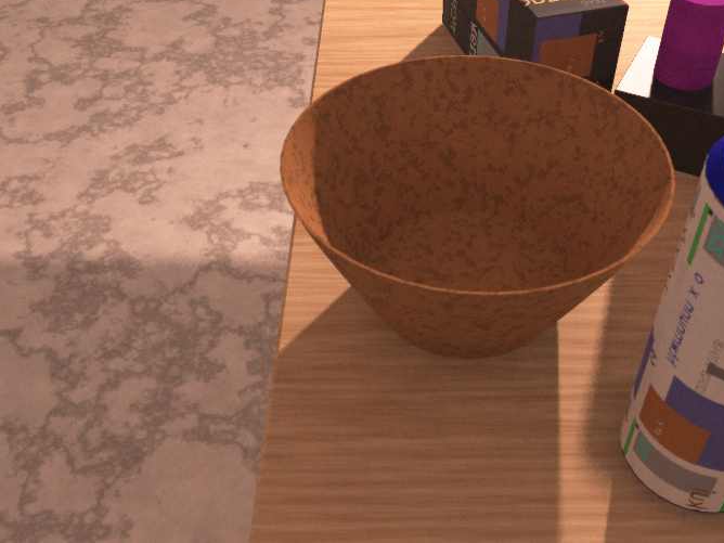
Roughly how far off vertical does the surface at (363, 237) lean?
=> About 26°
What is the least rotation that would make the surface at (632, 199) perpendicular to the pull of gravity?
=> About 66°
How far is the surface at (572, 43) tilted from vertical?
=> About 0°
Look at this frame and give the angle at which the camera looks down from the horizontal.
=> About 45°
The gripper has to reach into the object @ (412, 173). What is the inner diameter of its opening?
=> About 5.9 inches
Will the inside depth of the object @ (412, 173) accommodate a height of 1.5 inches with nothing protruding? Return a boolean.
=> True
